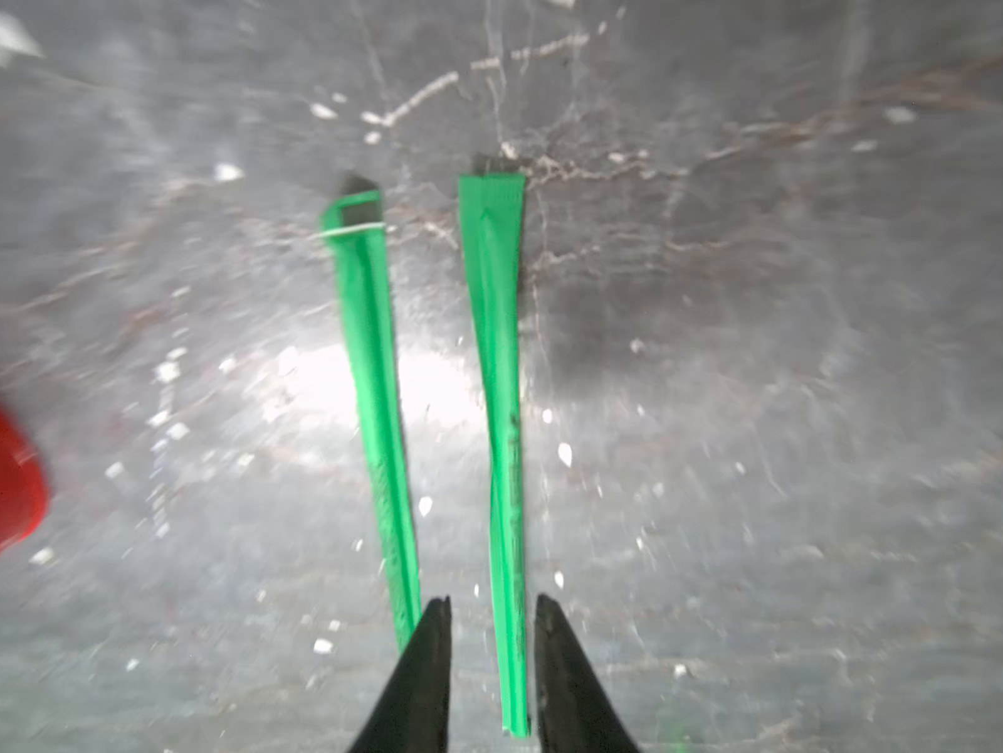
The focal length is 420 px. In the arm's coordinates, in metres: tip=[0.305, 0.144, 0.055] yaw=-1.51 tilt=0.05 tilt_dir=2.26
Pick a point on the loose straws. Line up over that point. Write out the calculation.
Loose straws: at (501, 424)
Spot straight below the gripper: (506, 477)
Gap right in the picture ≈ -0.002 m
Gap up in the picture ≈ 0.019 m
Picture right, in the arm's axes = (cos(yaw), sin(yaw)) = (cos(-1.51), sin(-1.51)) = (0.061, -0.998)
Picture up, in the arm's axes = (-sin(yaw), cos(yaw)) = (0.998, 0.061)
Move = gap right * picture right + gap up * picture up = -0.002 * (0.061, -0.998) + 0.019 * (0.998, 0.061) = (0.019, 0.003) m
New position = tip + move = (0.305, 0.144) + (0.019, 0.003) = (0.324, 0.147) m
Length of the move = sqrt(0.019^2 + 0.003^2) = 0.019 m
Lined up before moving (within 0.02 m)? 0.019 < 0.02, so yes
